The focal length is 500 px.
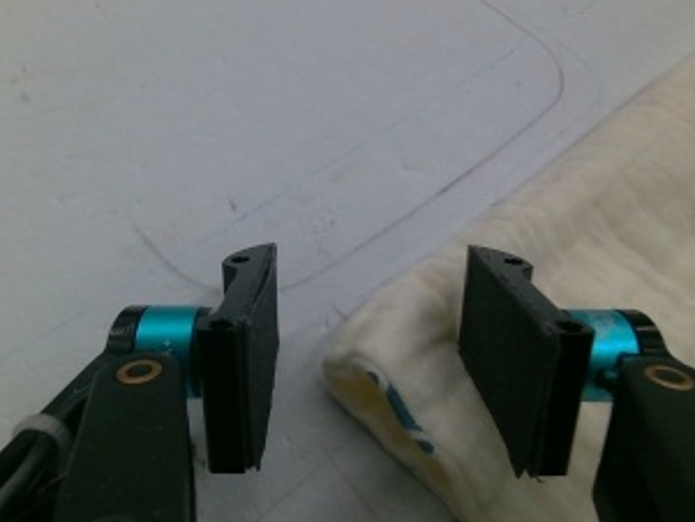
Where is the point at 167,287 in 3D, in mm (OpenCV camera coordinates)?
(-42, 6, 113)

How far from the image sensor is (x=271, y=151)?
137mm

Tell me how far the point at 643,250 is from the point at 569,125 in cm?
4.6

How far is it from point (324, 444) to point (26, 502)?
5.6 centimetres

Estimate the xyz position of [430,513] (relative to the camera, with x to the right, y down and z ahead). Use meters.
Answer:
(0.016, 0.048, 0.096)

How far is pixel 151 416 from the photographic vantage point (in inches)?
2.24

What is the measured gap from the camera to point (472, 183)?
139mm

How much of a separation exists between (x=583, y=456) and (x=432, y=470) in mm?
26

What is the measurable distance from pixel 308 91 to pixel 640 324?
110 mm

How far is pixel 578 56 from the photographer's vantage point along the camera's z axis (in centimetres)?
17.5

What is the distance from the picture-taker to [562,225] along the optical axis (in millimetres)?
120

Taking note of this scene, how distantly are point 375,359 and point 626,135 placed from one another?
0.366 feet

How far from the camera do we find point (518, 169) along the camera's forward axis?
0.14 metres

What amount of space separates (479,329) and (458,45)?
0.12 m

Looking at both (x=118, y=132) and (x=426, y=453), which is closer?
(x=426, y=453)

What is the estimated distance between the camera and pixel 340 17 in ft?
0.56

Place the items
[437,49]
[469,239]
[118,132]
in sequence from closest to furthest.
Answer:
[469,239] → [118,132] → [437,49]

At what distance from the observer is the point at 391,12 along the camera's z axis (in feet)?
0.58

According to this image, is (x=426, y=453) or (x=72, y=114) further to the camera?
(x=72, y=114)

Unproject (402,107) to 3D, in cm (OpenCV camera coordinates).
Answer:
(1.6, -4.6, 15.2)

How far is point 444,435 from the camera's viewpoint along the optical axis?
0.286 ft

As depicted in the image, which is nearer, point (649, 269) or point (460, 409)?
point (460, 409)

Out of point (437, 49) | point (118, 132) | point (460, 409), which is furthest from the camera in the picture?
point (437, 49)
